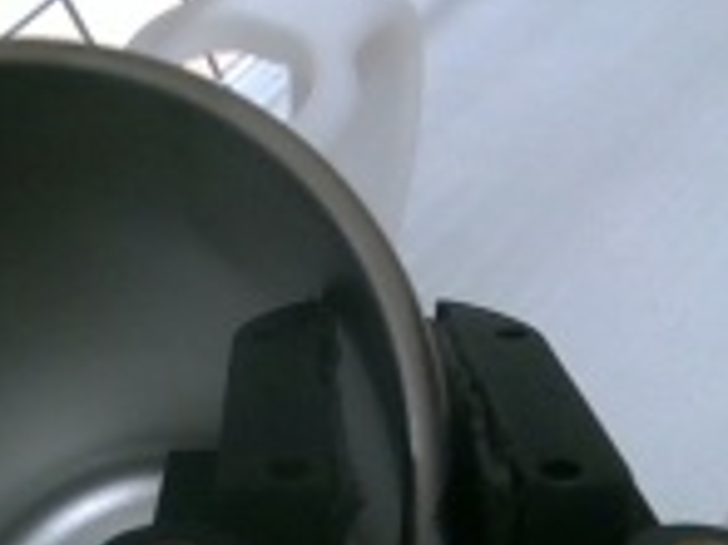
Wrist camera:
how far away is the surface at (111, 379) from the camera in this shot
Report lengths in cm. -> ~16.6 centimeters.
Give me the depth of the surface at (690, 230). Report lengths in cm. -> ~20.4 centimeters.
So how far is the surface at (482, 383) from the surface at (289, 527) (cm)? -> ~2.4 centimeters.
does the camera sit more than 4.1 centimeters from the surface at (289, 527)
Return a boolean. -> True
